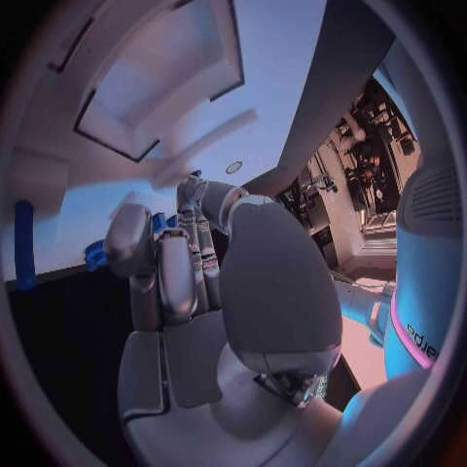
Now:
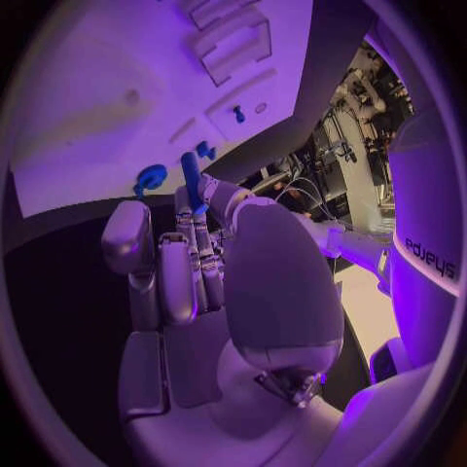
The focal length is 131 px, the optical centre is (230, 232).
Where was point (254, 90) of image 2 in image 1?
[221, 147]
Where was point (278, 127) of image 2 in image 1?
[260, 180]
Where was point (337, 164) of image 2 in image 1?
[319, 198]
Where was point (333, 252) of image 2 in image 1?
hidden
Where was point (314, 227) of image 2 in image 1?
hidden
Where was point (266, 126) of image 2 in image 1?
[244, 182]
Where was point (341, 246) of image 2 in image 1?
hidden
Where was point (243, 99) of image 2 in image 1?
[205, 161]
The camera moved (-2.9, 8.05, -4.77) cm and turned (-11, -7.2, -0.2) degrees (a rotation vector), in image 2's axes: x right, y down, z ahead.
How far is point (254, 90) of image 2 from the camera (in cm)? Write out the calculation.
Same point in image 1: (221, 147)
Lens distortion: too large to triangulate
Depth ≈ 14.5 cm
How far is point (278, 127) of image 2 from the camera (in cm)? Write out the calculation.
Same point in image 1: (260, 180)
Lens distortion: too large to triangulate
Depth ≈ 30.0 cm
